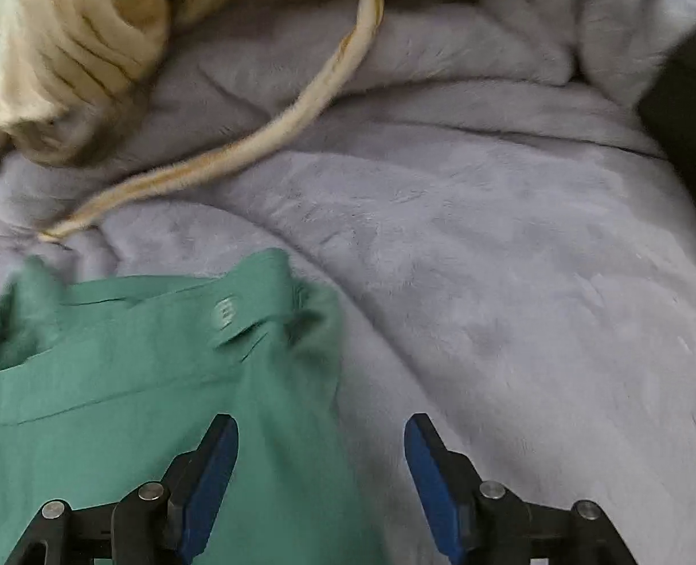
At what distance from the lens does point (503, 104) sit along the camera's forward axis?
0.223 m

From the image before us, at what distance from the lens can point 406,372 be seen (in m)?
0.154

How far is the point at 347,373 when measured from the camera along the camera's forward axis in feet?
0.513

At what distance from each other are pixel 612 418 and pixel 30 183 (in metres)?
0.459

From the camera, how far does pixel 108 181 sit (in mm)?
233

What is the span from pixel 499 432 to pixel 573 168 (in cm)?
19.2

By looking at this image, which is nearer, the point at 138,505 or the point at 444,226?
the point at 138,505

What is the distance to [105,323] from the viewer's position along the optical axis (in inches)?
6.75

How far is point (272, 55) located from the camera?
210 millimetres

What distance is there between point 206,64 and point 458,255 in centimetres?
21.7

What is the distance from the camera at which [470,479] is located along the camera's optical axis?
0.255ft

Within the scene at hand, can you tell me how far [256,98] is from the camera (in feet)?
0.745

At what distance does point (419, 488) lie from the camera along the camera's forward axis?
9.1 centimetres

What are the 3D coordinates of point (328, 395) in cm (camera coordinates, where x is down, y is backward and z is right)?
(4.9, -15.0, -0.8)

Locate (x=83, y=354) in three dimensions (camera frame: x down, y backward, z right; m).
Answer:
(0.037, -0.162, -0.154)

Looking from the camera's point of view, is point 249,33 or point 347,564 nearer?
point 347,564

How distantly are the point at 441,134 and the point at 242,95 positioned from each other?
0.463 ft

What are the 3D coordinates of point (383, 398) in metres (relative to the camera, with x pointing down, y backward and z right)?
(0.051, -0.150, 0.016)

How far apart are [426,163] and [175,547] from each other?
0.719 feet

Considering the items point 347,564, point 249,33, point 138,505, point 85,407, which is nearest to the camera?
point 138,505

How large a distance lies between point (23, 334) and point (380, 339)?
0.887 feet

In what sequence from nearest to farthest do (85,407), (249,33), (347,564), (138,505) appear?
1. (138,505)
2. (347,564)
3. (85,407)
4. (249,33)

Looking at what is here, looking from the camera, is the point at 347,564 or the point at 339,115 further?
the point at 339,115
